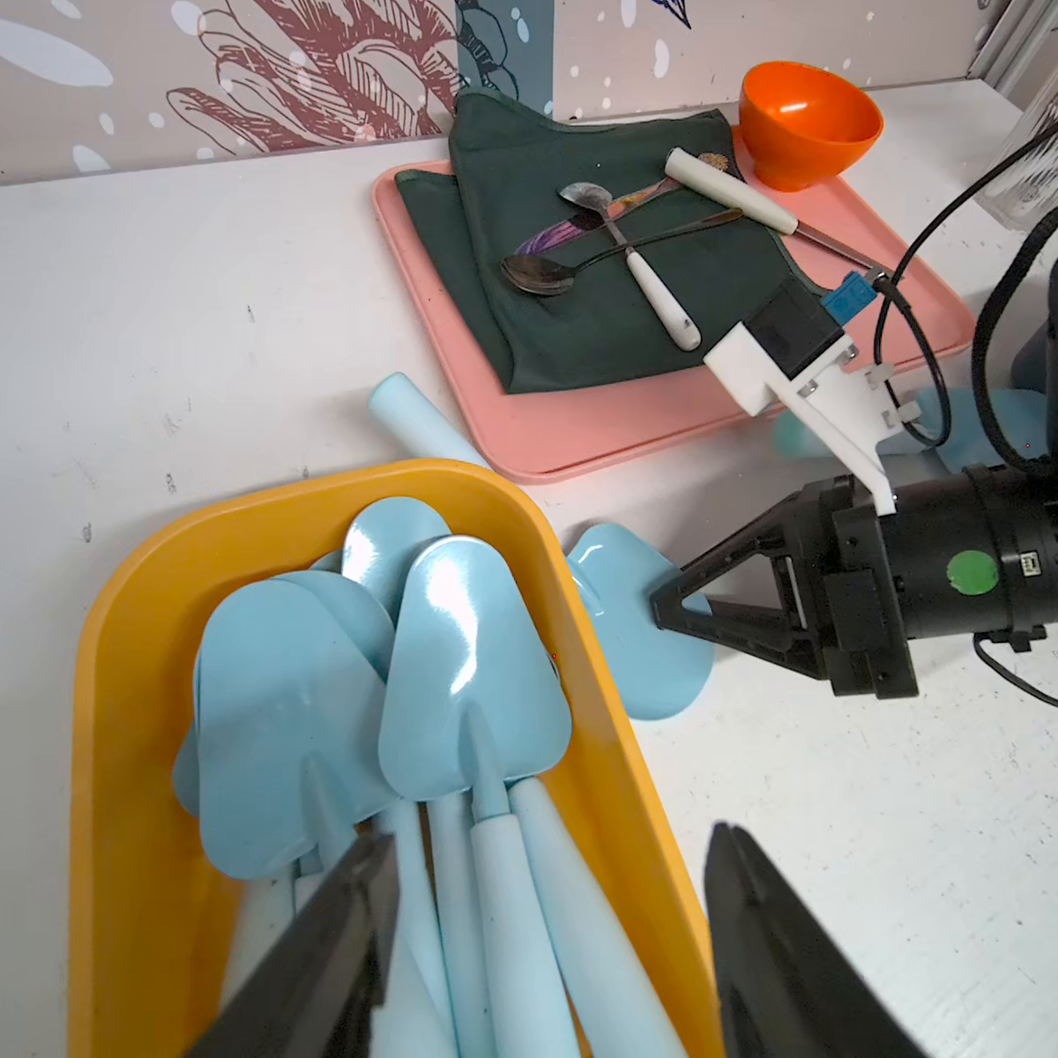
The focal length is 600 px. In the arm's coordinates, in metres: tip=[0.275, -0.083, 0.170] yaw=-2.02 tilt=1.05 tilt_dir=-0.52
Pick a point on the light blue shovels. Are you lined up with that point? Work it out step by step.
Light blue shovels: pixel (450, 697)
Going straight down, the gripper lands at: (506, 892)
Gap right in the picture ≈ -0.023 m
Gap up in the picture ≈ 0.059 m
Picture right, in the arm's axes = (cos(yaw), sin(yaw)) = (cos(-2.02), sin(-2.02)) = (-0.434, -0.901)
Picture up, in the arm's axes = (-sin(yaw), cos(yaw)) = (0.901, -0.434)
Move = gap right * picture right + gap up * picture up = -0.023 * (-0.434, -0.901) + 0.059 * (0.901, -0.434) = (0.063, -0.005) m
Target = tip + move = (0.275, -0.083) + (0.063, -0.005) = (0.338, -0.088) m
Length of the move = sqrt(0.063^2 + (-0.005)^2) = 0.063 m
Lined up (within 0.02 m)? 0.063 >= 0.02, so no
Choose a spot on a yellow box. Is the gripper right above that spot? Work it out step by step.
Yellow box: pixel (111, 733)
Going straight down, the gripper lands at: (506, 892)
Gap right in the picture ≈ -0.128 m
Gap up in the picture ≈ 0.039 m
Picture right, in the arm's axes = (cos(yaw), sin(yaw)) = (cos(-2.02), sin(-2.02)) = (-0.434, -0.901)
Picture up, in the arm's axes = (-sin(yaw), cos(yaw)) = (0.901, -0.434)
Move = gap right * picture right + gap up * picture up = -0.128 * (-0.434, -0.901) + 0.039 * (0.901, -0.434) = (0.091, 0.098) m
Target = tip + move = (0.275, -0.083) + (0.091, 0.098) = (0.366, 0.015) m
Length of the move = sqrt(0.091^2 + 0.098^2) = 0.134 m
Lined up (within 0.02 m)? 0.134 >= 0.02, so no
